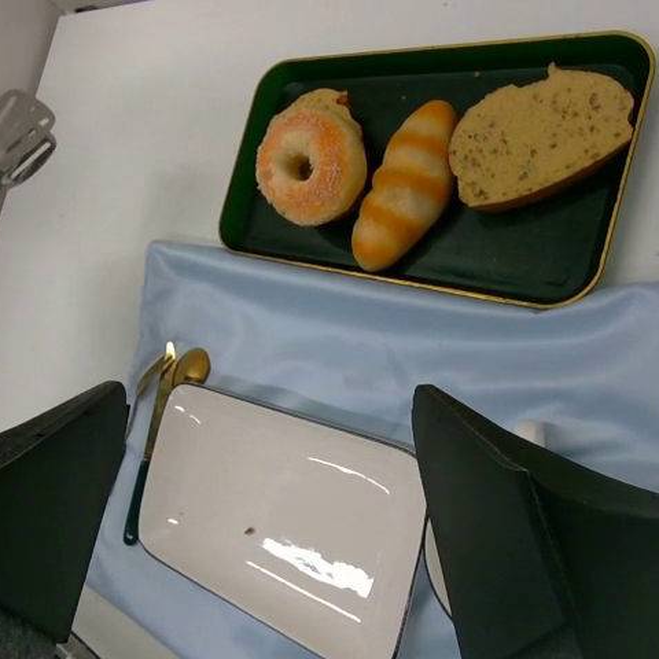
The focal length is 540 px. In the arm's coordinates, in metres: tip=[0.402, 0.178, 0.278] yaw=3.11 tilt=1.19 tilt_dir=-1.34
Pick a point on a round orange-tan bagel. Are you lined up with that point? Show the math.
Round orange-tan bagel: pixel (310, 168)
Spot straight below the gripper: (494, 432)
Error right in the picture ≈ -0.115 m
Error up in the picture ≈ 0.209 m
Picture right, in the arm's axes = (cos(yaw), sin(yaw)) = (cos(3.11), sin(3.11)) = (-1.000, 0.032)
Picture up, in the arm's axes = (-sin(yaw), cos(yaw)) = (-0.032, -1.000)
Move = error right × picture right + error up × picture up = -0.115 × (-1.000, 0.032) + 0.209 × (-0.032, -1.000) = (0.108, -0.213) m
Target = tip + move = (0.402, 0.178) + (0.108, -0.213) = (0.510, -0.035) m
Distance to move = √(0.108² + (-0.213)²) = 0.239 m
Lined up (within 0.02 m)? 0.239 ≥ 0.02, so no
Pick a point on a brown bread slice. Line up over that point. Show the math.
Brown bread slice: pixel (530, 140)
Spot straight below the gripper: (494, 432)
Error right in the picture ≈ 0.046 m
Error up in the picture ≈ 0.183 m
Picture right, in the arm's axes = (cos(yaw), sin(yaw)) = (cos(3.11), sin(3.11)) = (-1.000, 0.032)
Picture up, in the arm's axes = (-sin(yaw), cos(yaw)) = (-0.032, -1.000)
Move = error right × picture right + error up × picture up = 0.046 × (-1.000, 0.032) + 0.183 × (-0.032, -1.000) = (-0.052, -0.182) m
Target = tip + move = (0.402, 0.178) + (-0.052, -0.182) = (0.350, -0.004) m
Distance to move = √((-0.052)² + (-0.182)²) = 0.189 m
Lined up already (within 0.02 m)? 0.189 ≥ 0.02, so no
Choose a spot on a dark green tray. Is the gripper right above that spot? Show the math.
Dark green tray: pixel (537, 254)
Spot straight below the gripper: (494, 432)
Error right in the picture ≈ 0.038 m
Error up in the picture ≈ 0.115 m
Picture right, in the arm's axes = (cos(yaw), sin(yaw)) = (cos(3.11), sin(3.11)) = (-1.000, 0.032)
Picture up, in the arm's axes = (-sin(yaw), cos(yaw)) = (-0.032, -1.000)
Move = error right × picture right + error up × picture up = 0.038 × (-1.000, 0.032) + 0.115 × (-0.032, -1.000) = (-0.042, -0.114) m
Target = tip + move = (0.402, 0.178) + (-0.042, -0.114) = (0.360, 0.064) m
Distance to move = √((-0.042)² + (-0.114)²) = 0.121 m
Lined up (within 0.02 m)? 0.121 ≥ 0.02, so no
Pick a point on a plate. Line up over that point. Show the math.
Plate: pixel (293, 515)
Spot straight below the gripper: (494, 432)
Error right in the picture ≈ -0.151 m
Error up in the picture ≈ -0.060 m
Picture right, in the arm's axes = (cos(yaw), sin(yaw)) = (cos(3.11), sin(3.11)) = (-1.000, 0.032)
Picture up, in the arm's axes = (-sin(yaw), cos(yaw)) = (-0.032, -1.000)
Move = error right × picture right + error up × picture up = -0.151 × (-1.000, 0.032) + (-0.060) × (-0.032, -1.000) = (0.153, 0.055) m
Target = tip + move = (0.402, 0.178) + (0.153, 0.055) = (0.555, 0.233) m
Distance to move = √(0.153² + 0.055²) = 0.163 m
Lined up already (within 0.02 m)? 0.163 ≥ 0.02, so no
